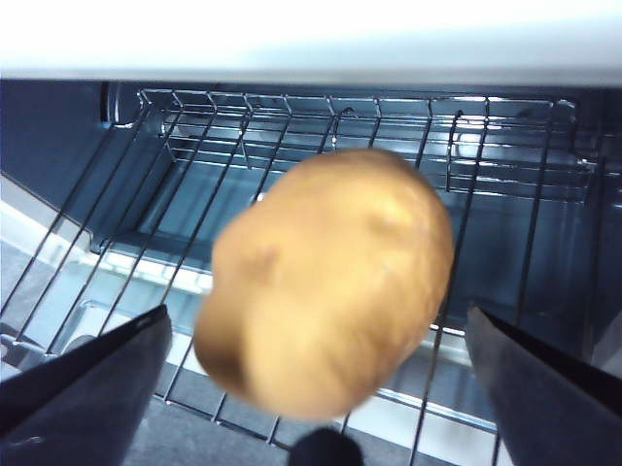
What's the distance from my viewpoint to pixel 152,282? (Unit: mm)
249
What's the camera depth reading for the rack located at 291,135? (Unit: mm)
277
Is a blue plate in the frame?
no
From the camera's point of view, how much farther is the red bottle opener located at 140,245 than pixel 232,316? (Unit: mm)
not in the image
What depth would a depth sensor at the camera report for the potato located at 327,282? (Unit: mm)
98
